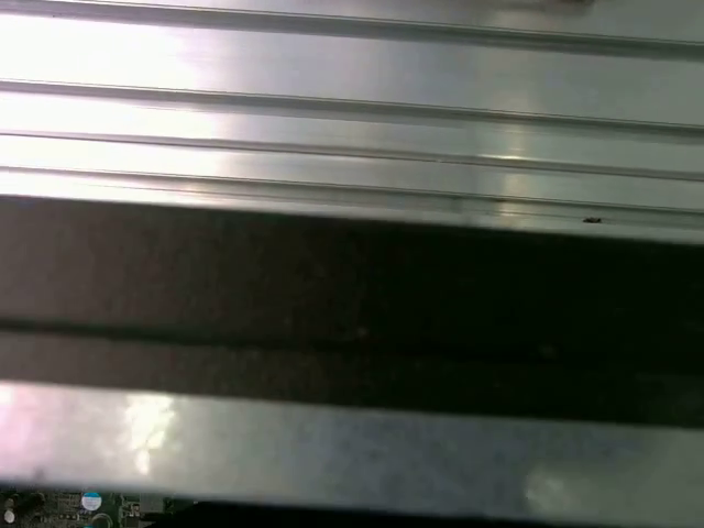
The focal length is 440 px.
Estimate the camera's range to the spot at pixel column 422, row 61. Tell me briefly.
Along the camera's viewing axis, the spot at pixel column 422, row 61 is 8.1 inches out.
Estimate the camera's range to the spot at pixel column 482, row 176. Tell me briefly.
Along the camera's viewing axis, the spot at pixel column 482, row 176 is 8.2 inches out.
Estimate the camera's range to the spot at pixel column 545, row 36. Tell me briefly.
Along the camera's viewing axis, the spot at pixel column 545, row 36 is 8.1 inches out.
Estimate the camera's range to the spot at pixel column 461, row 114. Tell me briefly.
Along the camera's viewing axis, the spot at pixel column 461, row 114 is 8.2 inches out.
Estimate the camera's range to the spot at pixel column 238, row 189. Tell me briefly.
Along the camera's viewing axis, the spot at pixel column 238, row 189 is 8.2 inches out.
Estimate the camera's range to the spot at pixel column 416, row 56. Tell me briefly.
Along the camera's viewing axis, the spot at pixel column 416, row 56 is 8.1 inches out.
